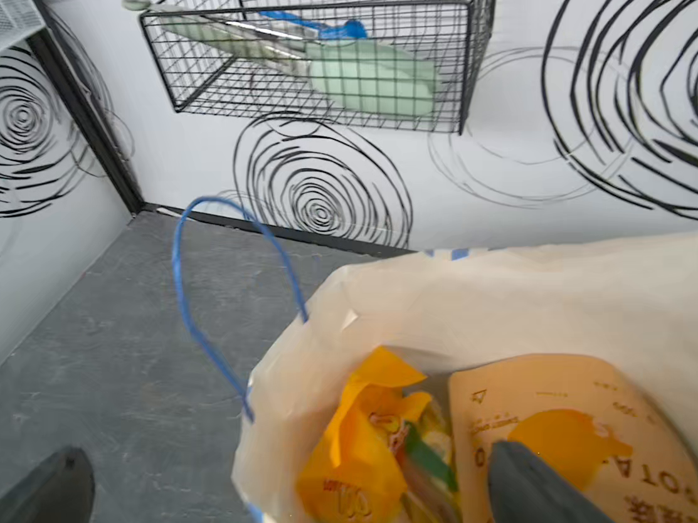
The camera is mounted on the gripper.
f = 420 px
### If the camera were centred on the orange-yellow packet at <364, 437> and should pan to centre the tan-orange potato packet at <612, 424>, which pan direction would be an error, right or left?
left

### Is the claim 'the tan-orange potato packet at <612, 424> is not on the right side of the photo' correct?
no

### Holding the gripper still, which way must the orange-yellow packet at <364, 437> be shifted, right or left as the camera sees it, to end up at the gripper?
left

